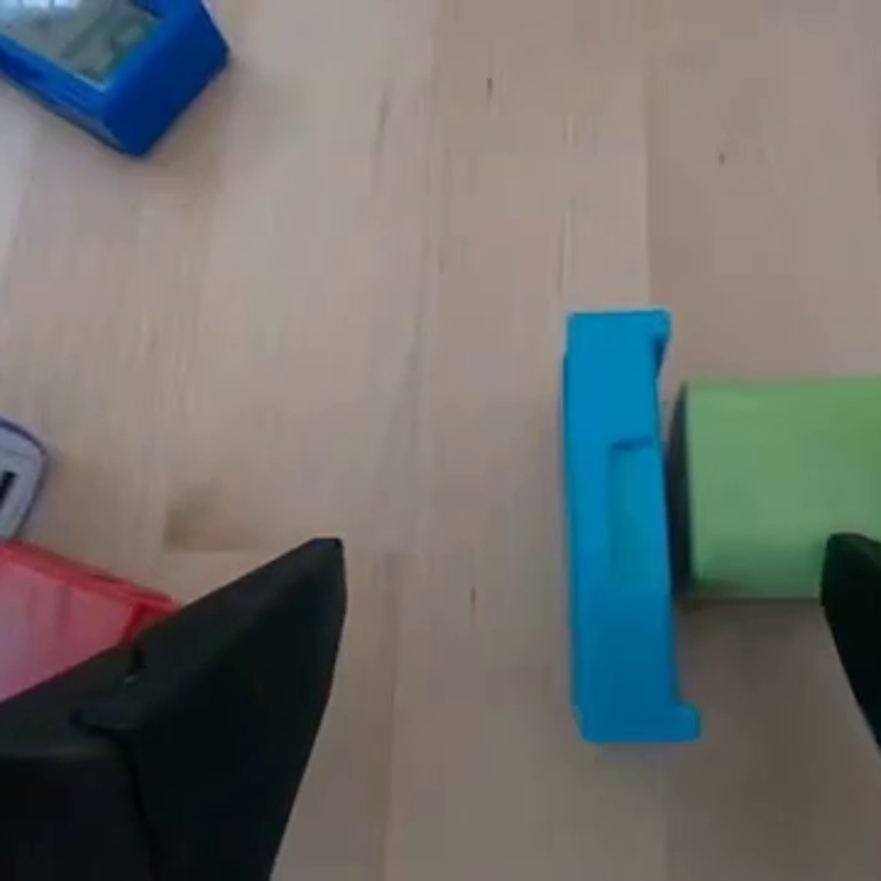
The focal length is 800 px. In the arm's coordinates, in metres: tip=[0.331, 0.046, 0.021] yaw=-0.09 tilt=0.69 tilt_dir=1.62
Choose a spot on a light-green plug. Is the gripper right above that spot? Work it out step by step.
Light-green plug: at (723, 485)
Spot straight below the gripper: (599, 574)
Gap right in the image ≈ 0.019 m
Gap up in the image ≈ 0.014 m
Image right, in the arm's axes = (cos(yaw), sin(yaw)) = (cos(-0.09), sin(-0.09)) = (0.996, -0.090)
Image up, in the arm's axes = (-sin(yaw), cos(yaw)) = (0.090, 0.996)
Move = gap right * image right + gap up * image up = 0.019 * (0.996, -0.090) + 0.014 * (0.090, 0.996) = (0.020, 0.012) m
Target = tip + move = (0.331, 0.046) + (0.020, 0.012) = (0.351, 0.058) m
Length of the move = sqrt(0.020^2 + 0.012^2) = 0.023 m
Lined up (within 0.02 m)? 0.023 >= 0.02, so no
